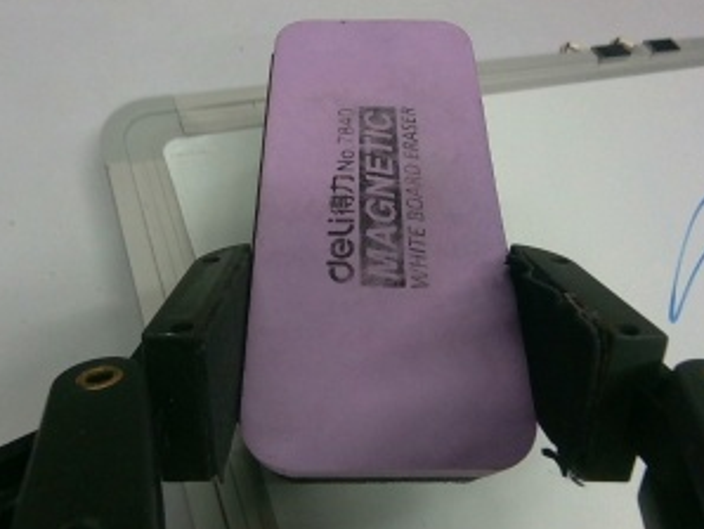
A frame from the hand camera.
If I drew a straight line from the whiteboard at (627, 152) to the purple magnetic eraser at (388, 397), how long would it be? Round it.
17 cm
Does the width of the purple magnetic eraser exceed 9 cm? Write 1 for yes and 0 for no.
0
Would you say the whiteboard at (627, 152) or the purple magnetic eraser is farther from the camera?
The whiteboard is deeper.
